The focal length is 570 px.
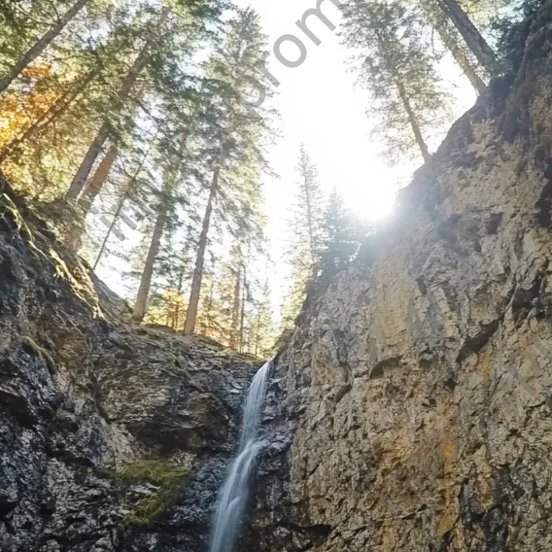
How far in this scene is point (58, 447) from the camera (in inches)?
455

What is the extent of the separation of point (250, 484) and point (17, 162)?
1146cm

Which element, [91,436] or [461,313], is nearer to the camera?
[461,313]

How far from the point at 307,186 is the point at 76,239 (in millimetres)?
16572

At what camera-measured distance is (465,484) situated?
8501 millimetres

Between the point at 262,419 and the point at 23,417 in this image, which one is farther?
the point at 262,419

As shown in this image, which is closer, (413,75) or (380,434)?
(380,434)

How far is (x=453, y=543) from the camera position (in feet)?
27.0

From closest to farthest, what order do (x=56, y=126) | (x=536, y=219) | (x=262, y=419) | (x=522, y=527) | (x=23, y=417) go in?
(x=522, y=527), (x=536, y=219), (x=23, y=417), (x=262, y=419), (x=56, y=126)

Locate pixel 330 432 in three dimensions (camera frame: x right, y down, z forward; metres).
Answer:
(1.14, 3.26, 11.39)

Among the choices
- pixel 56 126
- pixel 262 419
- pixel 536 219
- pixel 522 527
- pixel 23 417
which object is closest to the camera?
pixel 522 527

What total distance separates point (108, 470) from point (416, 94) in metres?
15.8

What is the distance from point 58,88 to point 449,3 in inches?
471

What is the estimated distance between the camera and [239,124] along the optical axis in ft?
77.1

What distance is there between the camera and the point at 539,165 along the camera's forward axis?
9616mm

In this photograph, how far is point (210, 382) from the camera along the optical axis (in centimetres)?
1517

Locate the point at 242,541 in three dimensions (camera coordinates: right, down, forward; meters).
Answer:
(-0.66, 5.28, 10.74)

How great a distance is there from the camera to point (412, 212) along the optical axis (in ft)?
42.2

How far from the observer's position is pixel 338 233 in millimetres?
17118

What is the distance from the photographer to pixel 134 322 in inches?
666

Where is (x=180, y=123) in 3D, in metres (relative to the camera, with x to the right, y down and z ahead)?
(-3.12, -4.90, 19.59)

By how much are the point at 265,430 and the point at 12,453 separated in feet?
17.4

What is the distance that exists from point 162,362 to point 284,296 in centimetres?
1428
